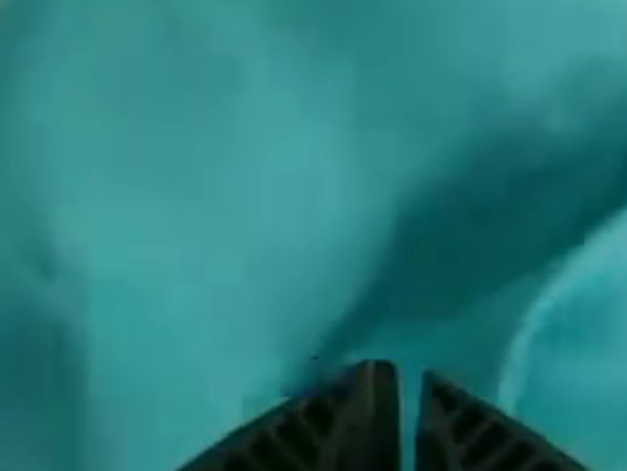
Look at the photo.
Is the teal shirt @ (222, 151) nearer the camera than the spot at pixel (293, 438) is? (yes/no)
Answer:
No.
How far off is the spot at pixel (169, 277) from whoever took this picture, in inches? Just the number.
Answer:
8.0
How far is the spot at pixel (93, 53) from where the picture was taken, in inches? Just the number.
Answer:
8.3
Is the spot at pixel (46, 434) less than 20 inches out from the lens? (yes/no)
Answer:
Yes.
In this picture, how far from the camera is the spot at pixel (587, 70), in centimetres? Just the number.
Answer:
20.2
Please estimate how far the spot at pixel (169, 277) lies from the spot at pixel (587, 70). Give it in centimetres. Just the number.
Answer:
8.8
